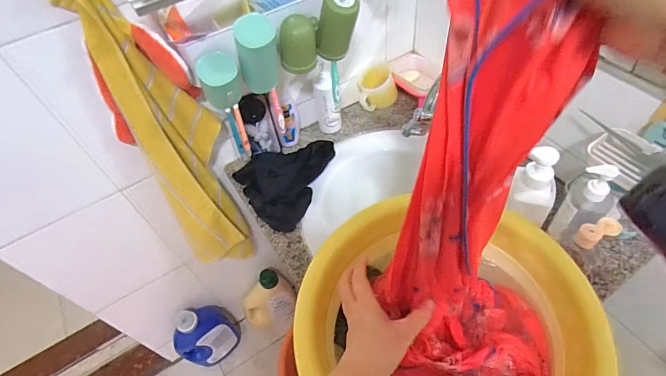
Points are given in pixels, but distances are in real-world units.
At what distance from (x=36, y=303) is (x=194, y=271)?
0.882 metres

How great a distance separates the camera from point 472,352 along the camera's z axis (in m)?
0.511

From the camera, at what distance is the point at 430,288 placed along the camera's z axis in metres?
0.421

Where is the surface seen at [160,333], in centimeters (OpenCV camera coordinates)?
(-55.6, 46.9, 124.4)

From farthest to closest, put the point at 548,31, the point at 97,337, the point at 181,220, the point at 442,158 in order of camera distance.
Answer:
the point at 97,337, the point at 181,220, the point at 442,158, the point at 548,31

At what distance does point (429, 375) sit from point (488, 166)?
0.366 metres

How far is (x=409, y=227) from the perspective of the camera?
0.354 metres

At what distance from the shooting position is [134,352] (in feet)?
4.459

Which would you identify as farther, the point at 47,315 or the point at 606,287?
the point at 47,315

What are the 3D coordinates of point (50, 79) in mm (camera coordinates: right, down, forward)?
(-457, -176, 628)

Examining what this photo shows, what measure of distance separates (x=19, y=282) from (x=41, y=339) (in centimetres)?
25.3

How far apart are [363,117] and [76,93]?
620 mm

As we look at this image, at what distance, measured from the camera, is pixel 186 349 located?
1252 mm

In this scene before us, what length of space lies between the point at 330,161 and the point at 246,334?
2.783ft

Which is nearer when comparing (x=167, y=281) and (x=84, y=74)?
(x=84, y=74)

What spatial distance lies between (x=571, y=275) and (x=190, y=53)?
25.74 inches

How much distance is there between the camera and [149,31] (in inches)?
22.83

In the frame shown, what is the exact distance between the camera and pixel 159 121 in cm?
70.4

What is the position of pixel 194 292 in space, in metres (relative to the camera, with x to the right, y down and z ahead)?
(-0.439, 0.332, 1.222)

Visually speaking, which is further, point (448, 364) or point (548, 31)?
point (448, 364)

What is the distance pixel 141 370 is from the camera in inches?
53.75

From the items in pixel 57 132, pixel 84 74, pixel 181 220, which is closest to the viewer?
pixel 84 74

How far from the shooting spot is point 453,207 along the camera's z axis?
31.0 centimetres
